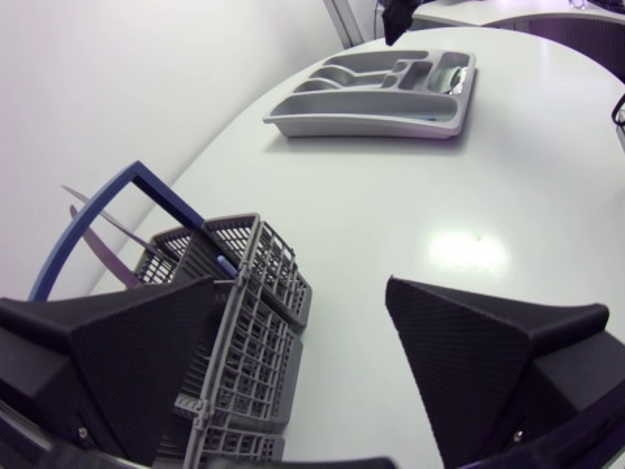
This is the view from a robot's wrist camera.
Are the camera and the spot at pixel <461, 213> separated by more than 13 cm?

yes

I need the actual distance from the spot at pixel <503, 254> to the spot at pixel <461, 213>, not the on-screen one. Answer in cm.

7.0 cm

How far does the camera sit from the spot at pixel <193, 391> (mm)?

220 mm

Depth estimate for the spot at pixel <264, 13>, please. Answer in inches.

30.7 in

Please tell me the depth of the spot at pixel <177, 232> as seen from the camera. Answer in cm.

27.8 cm

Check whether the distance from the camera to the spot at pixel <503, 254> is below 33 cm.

yes

